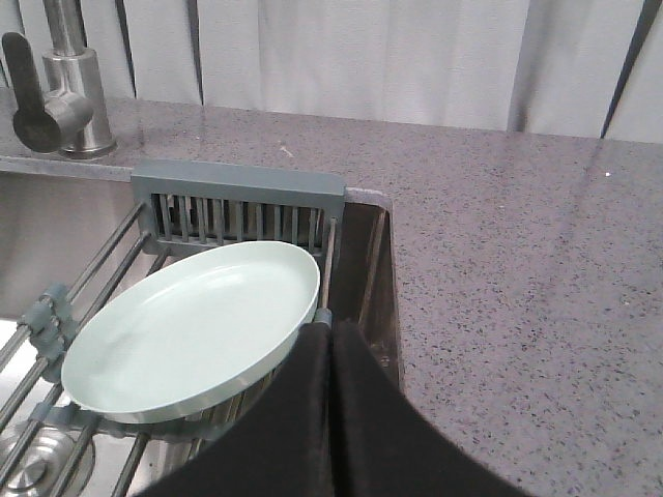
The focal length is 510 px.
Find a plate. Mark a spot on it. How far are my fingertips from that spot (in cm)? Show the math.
Where the fingertips would meet: at (331, 361), depth ≈ 12.0 cm
Plate: at (197, 331), depth ≈ 37.9 cm
Ahead = object depth - fingertip depth = 37.9 - 12.0 = 25.9 cm
Right of the fingertips ≈ -10.0 cm
Down from the fingertips ≈ 4.2 cm
Straight-line distance = √(ahead² + right² + down²) = √(25.9² + (-10.0)² + 4.2²) = 28.1 cm
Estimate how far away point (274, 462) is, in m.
0.064
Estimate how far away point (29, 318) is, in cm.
31.8
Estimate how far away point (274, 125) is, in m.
0.596
